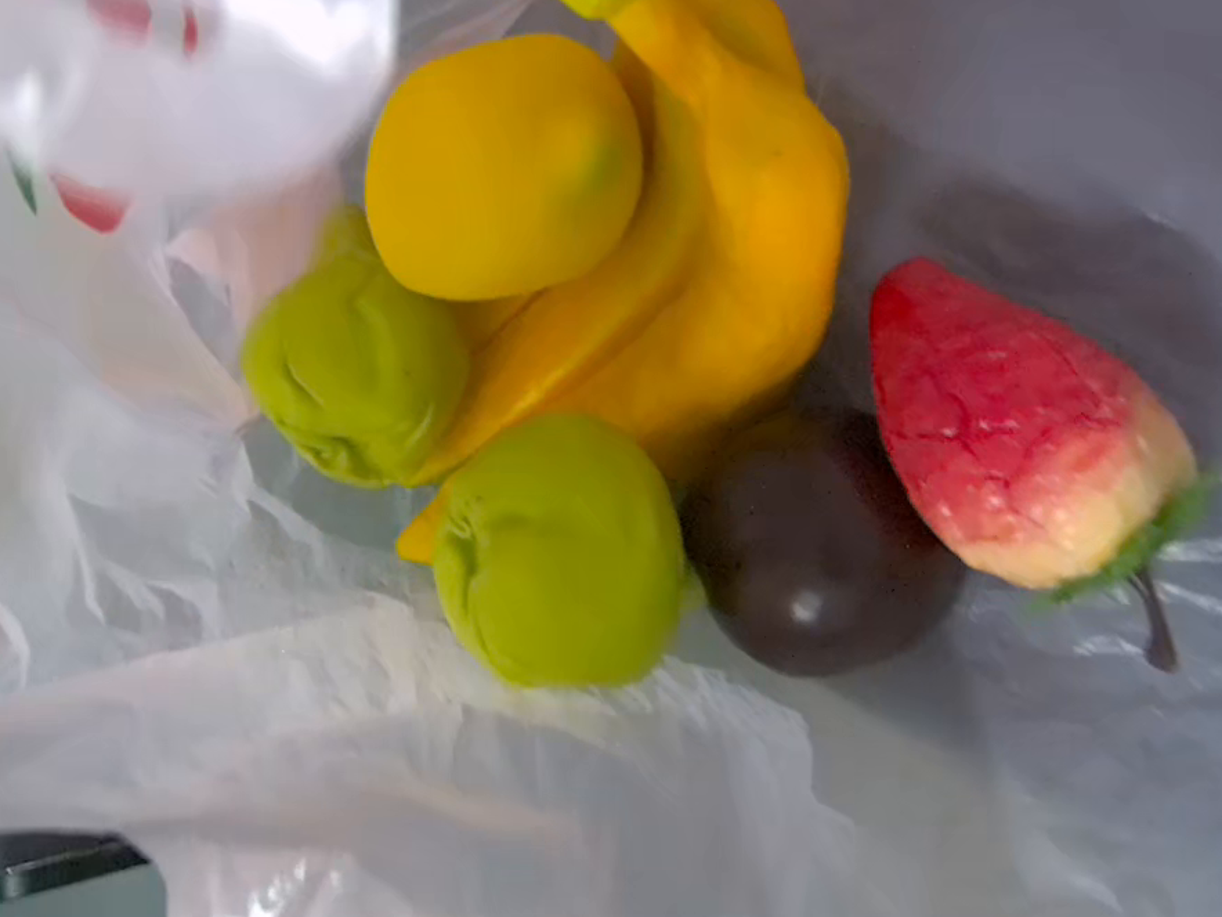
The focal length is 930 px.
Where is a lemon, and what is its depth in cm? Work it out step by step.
Position in the image: (502, 163)
Edges: (368, 215), (638, 125)
Apparent size = sqrt((638 - 368)^2 + (215 - 125)^2) = 285 px
Physical size: about 7.2 cm
Distance = focal length * physical size / apparent size = 930 * 7.2 / 285 = 23.5 cm
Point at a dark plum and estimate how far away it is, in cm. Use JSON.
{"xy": [817, 544], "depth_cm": 20.6}
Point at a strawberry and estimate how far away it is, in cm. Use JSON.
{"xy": [1011, 423], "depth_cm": 17.7}
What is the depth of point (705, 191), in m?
0.21
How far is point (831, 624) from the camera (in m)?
0.21
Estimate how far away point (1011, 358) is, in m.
0.18
